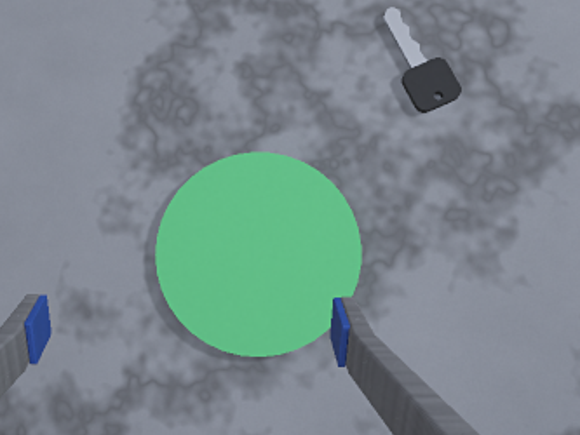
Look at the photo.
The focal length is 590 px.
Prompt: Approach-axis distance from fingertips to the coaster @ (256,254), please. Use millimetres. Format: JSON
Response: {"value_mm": 85}

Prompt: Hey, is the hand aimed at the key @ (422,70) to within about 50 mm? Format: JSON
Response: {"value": false}

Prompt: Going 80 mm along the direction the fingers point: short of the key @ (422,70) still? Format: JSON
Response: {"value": true}

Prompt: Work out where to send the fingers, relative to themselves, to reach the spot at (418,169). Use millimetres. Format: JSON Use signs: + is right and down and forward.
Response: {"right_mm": 95, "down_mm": -10, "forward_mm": 102}

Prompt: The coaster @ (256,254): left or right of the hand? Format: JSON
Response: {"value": "right"}

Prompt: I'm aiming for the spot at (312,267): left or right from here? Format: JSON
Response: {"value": "right"}

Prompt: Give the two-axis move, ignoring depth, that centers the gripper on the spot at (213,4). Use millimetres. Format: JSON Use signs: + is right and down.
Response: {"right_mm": 4, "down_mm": -76}

